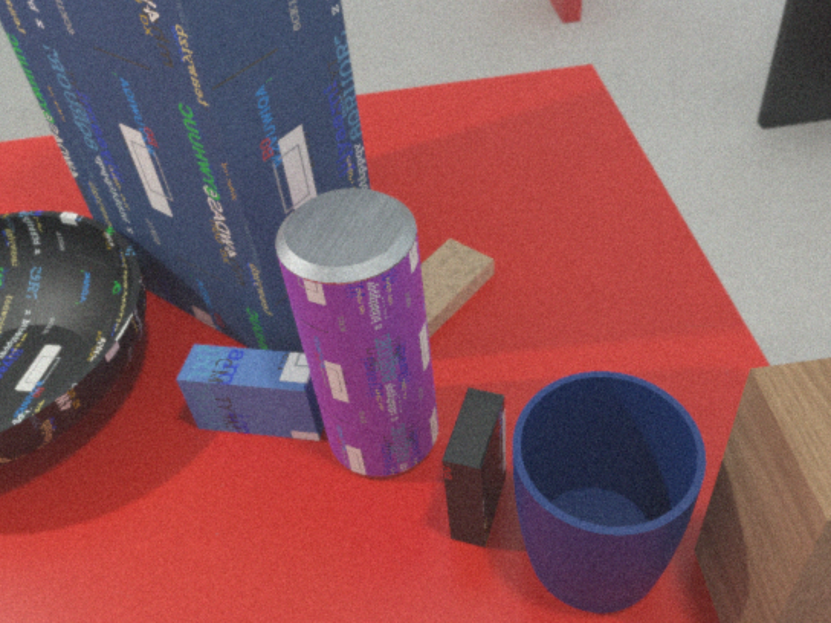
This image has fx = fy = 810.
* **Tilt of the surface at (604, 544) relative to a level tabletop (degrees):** 89 deg
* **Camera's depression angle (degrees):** 47 deg
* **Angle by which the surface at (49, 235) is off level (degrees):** 77 deg
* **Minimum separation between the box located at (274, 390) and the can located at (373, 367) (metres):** 0.004m
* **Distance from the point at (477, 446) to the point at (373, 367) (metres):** 0.051m
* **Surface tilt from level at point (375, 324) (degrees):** 90 deg
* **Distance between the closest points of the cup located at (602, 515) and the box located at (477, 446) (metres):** 0.010m
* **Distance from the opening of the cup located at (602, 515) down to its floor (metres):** 0.072m
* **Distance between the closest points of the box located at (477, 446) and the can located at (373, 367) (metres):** 0.022m
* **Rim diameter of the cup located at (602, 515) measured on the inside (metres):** 0.064m
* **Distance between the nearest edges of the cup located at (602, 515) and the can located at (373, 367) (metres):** 0.051m
